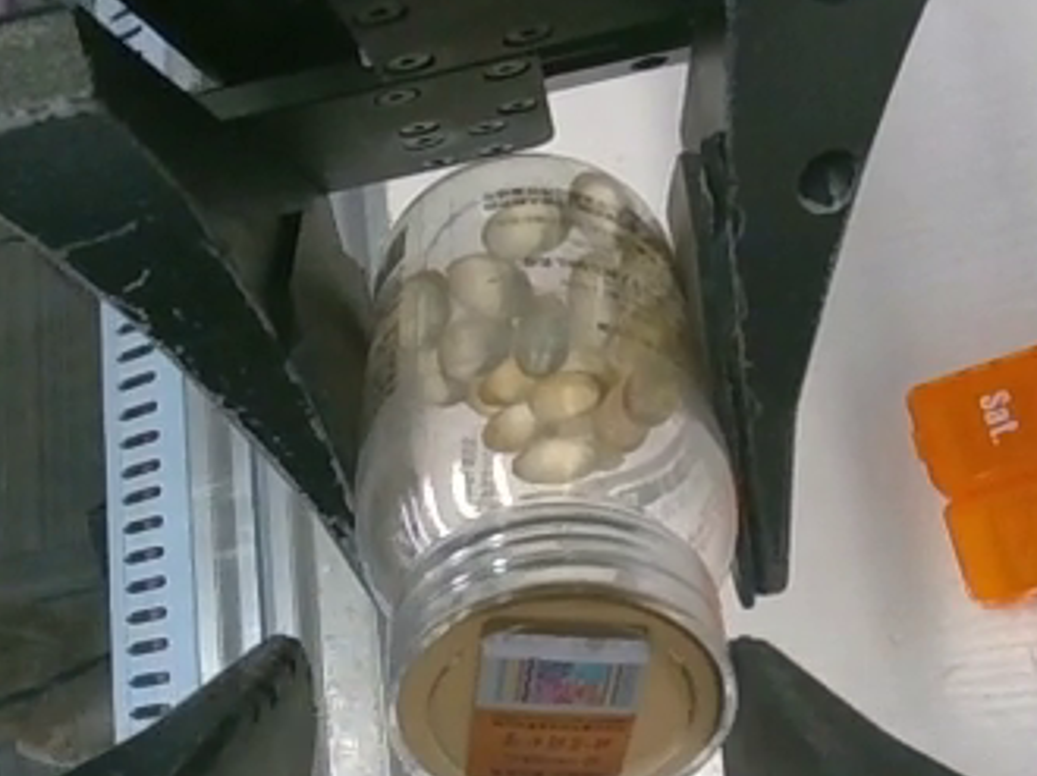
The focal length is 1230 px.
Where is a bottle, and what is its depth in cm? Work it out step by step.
Position in the image: (542, 475)
Endpoints: (359, 486), (730, 486)
Size in pixels = 730 - 359 = 371 px
Real size ≈ 4.7 cm
Depth = focal length * real size / size in pixels = 1230 * 4.7 / 371 = 15.6 cm
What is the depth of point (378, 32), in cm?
13.7
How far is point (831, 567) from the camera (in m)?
0.33
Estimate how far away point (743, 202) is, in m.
0.14
